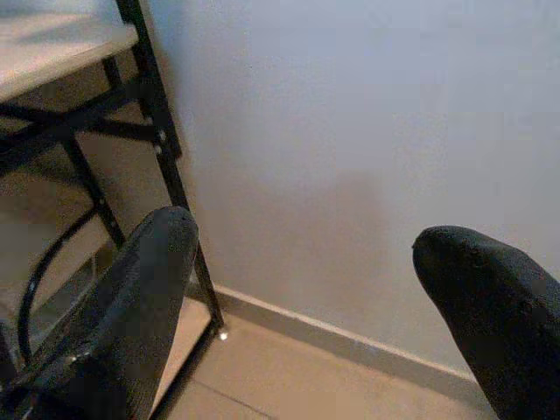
camera-to-pixel (x=338, y=59) distance: 16 in
lens-to-pixel (x=237, y=288) distance: 34 in
pixel (x=324, y=135) depth: 19 in
pixel (x=171, y=101) depth value: 22 in
3D dist pixel (x=334, y=170) to pixel (x=171, y=101): 11 in
pixel (x=524, y=332)–pixel (x=237, y=288) distance: 33 in
camera depth of pixel (x=334, y=170): 20 in
